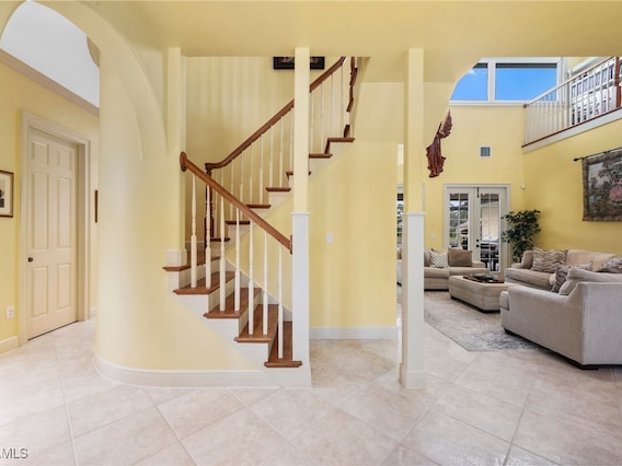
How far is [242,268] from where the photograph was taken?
9.94 feet

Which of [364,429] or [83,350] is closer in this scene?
[364,429]

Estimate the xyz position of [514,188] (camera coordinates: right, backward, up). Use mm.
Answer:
(5020, -6997, 1101)

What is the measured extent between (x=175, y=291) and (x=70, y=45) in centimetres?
323

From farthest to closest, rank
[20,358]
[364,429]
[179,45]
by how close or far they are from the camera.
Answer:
[20,358] → [179,45] → [364,429]

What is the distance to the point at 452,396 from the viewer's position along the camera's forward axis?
2.06 m

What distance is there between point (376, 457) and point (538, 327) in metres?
2.39

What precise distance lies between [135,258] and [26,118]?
220 centimetres

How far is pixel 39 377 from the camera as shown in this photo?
2165mm

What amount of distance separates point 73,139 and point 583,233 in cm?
870

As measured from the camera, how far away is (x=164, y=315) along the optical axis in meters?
2.12

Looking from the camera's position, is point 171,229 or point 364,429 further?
point 171,229

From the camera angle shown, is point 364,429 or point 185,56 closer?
point 364,429

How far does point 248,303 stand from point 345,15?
2.32 meters

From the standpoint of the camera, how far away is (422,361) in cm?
220

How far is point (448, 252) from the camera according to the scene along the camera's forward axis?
6.29 m

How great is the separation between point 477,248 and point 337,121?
218 inches

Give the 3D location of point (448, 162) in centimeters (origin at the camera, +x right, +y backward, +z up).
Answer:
(344, -704, 178)

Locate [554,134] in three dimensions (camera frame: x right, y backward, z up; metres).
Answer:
(5.27, -6.15, 2.15)

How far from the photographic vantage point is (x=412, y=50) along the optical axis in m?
2.16

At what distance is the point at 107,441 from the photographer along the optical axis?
154cm

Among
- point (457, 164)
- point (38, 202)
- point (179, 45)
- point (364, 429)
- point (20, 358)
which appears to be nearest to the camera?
point (364, 429)

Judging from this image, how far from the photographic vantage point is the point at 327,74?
3.21 meters
